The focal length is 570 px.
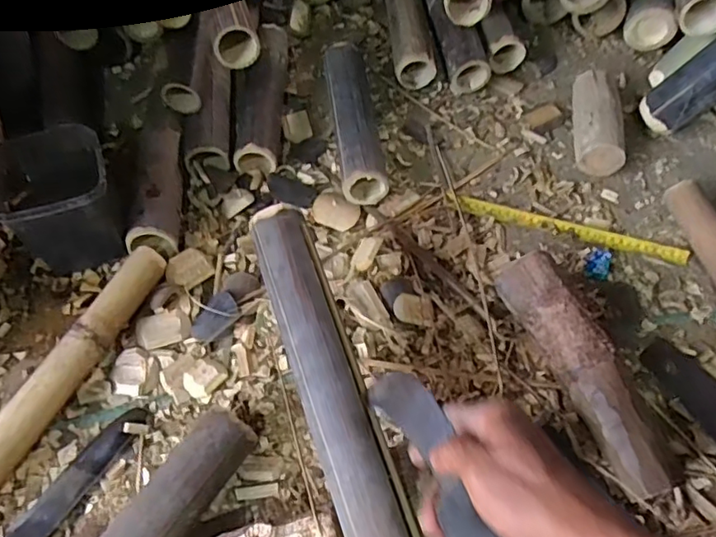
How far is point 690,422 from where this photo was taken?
1.858 feet

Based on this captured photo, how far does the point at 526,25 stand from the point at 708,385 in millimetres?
624

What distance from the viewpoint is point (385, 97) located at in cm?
82.3

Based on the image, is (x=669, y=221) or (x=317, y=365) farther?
(x=669, y=221)

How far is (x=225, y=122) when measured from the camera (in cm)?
73.8

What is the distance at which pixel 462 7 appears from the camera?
2.450ft

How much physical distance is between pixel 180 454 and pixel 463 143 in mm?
534

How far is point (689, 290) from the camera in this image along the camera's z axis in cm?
65.6

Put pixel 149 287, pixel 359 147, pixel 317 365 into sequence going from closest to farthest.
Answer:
pixel 317 365, pixel 149 287, pixel 359 147

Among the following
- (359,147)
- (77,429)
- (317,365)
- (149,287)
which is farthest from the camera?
(359,147)

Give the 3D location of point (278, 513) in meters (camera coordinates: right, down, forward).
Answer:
(-0.073, 0.223, 0.517)

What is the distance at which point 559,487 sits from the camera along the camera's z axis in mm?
310

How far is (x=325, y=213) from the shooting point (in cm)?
69.7

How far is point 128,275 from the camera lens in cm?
60.4

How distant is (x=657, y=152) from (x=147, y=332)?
0.688m

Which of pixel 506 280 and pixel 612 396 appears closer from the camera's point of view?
pixel 612 396

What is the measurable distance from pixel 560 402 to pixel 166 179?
499mm

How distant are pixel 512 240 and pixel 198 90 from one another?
43.2 centimetres

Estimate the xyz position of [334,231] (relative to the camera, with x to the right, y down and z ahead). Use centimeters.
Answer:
(-2.9, -4.5, 69.4)

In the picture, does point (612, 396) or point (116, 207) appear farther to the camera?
point (116, 207)

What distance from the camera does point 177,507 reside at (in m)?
0.472

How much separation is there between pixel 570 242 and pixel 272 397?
402 millimetres

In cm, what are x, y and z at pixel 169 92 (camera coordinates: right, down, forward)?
(-23.4, -21.8, 70.0)
